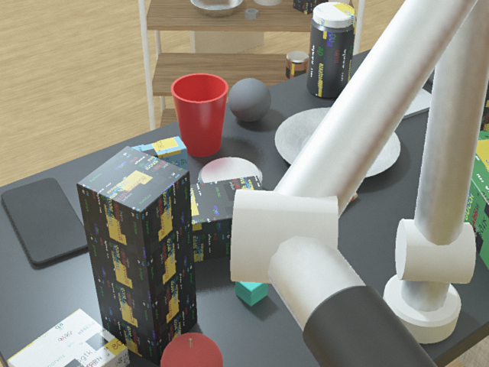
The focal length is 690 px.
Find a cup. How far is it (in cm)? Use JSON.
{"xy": [200, 115], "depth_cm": 94.5}
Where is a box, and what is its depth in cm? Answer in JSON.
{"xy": [141, 249], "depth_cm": 61.1}
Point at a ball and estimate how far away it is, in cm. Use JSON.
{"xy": [249, 99], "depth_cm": 102.7}
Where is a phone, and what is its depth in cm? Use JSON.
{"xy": [45, 221], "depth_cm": 87.5}
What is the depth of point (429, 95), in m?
1.13
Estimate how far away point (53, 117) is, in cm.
261.9
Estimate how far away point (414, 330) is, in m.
0.72
